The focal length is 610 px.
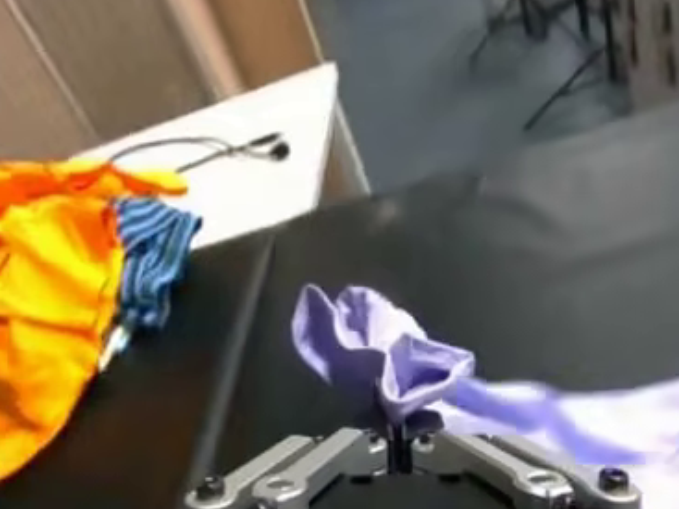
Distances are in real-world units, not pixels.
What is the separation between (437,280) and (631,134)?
23.7cm

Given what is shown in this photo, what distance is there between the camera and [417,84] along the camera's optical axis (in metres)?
3.276

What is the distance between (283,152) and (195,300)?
29.6cm

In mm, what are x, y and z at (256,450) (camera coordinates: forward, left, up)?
(404, 55, -131)

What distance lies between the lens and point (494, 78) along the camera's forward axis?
9.683 feet

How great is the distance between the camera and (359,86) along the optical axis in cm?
363.7

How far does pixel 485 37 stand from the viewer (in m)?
3.366

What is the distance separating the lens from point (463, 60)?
10.927ft

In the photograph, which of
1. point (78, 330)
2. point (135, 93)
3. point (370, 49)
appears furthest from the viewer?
point (370, 49)

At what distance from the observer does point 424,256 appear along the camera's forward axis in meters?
0.513

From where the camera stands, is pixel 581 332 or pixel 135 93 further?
pixel 135 93

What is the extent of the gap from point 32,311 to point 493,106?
2467mm

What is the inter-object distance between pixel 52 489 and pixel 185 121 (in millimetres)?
847

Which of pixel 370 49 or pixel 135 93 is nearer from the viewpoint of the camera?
pixel 135 93

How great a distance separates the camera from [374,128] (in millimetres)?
3008

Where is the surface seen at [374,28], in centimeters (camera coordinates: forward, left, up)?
(460.3, -26.9, 168.8)

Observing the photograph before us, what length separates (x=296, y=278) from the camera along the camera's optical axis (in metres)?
0.560

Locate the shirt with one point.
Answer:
(378, 348)
